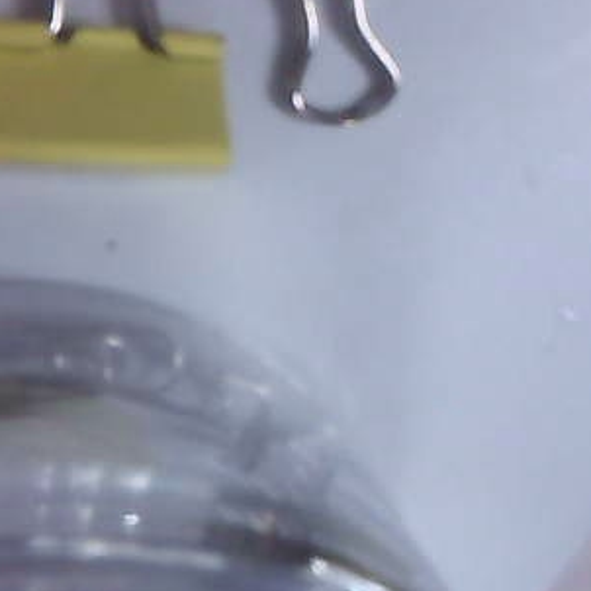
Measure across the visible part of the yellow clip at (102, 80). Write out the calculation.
True span: about 1.6 cm
Endpoints: (99, 164), (105, 27)
Span in pixels = sqrt((105 - 99)^2 + (164 - 27)^2) = 137 px
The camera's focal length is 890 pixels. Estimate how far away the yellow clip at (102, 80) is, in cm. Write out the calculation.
Distance = focal length * true span / span in pixels = 890 * 1.6 / 137 = 10.4 cm
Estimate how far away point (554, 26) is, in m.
0.119
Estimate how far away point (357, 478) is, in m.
0.139
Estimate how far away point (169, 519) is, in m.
0.135
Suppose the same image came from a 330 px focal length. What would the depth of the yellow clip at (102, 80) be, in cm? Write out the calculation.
Distance = focal length * true span / span in pixels = 330 * 1.6 / 137 = 3.9 cm
